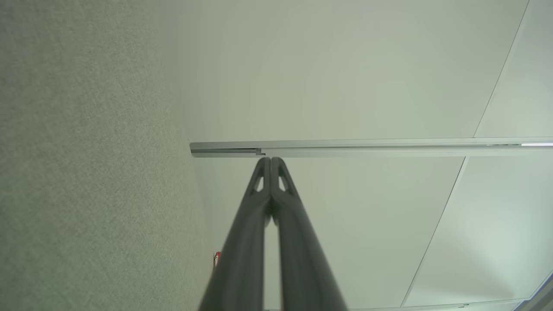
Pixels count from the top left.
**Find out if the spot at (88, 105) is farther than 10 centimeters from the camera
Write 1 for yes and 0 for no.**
1

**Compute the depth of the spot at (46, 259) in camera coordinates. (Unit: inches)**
5.4 inches

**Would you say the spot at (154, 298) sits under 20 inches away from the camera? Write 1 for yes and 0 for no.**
1

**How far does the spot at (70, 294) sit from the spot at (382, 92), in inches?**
30.0 inches

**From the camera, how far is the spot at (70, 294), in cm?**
15.4 centimeters

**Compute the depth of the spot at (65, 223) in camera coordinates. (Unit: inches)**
6.0 inches

